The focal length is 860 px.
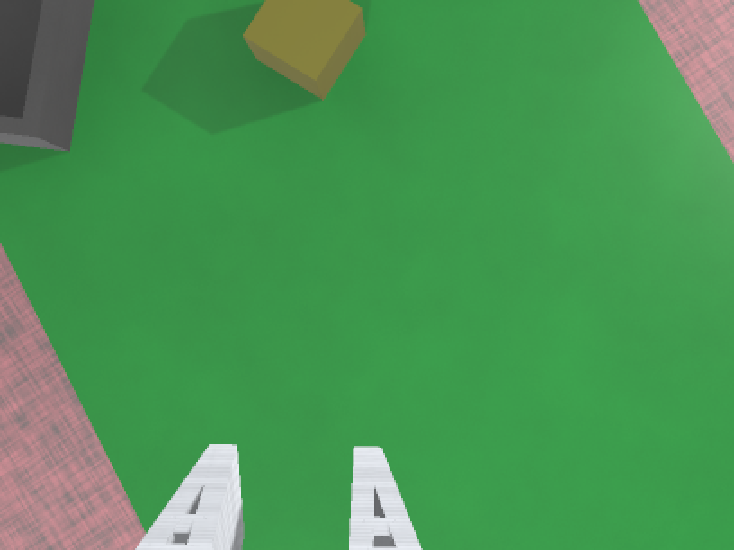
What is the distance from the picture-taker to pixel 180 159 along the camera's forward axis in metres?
0.35

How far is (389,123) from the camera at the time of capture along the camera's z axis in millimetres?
346

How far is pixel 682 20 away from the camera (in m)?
0.34

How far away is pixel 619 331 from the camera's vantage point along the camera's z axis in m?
0.34

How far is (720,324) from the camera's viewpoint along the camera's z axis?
339mm

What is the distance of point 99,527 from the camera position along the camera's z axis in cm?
34.7

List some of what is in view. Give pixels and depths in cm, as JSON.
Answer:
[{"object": "block", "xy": [306, 31], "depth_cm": 31.6}]

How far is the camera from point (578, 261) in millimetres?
342
